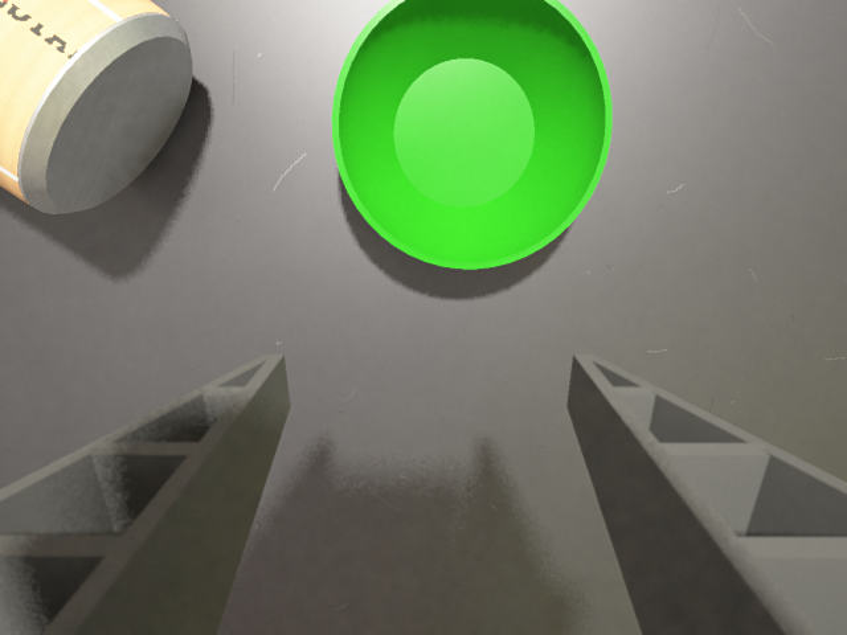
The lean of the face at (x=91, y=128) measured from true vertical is 0°.
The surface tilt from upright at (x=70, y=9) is 49°.
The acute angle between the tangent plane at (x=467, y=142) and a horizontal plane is 0°.
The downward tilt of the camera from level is 75°.
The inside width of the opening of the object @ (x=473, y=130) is 9.2 cm.
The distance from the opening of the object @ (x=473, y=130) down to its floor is 2.7 cm.
